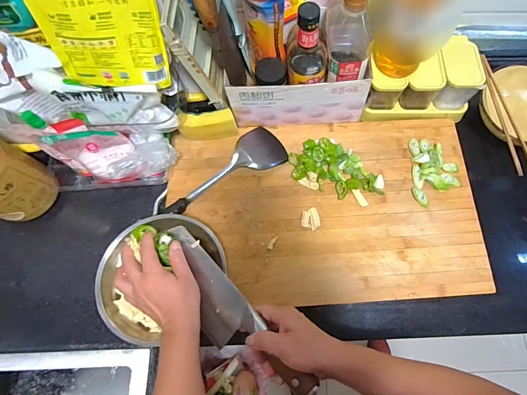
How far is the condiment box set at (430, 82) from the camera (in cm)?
62.9
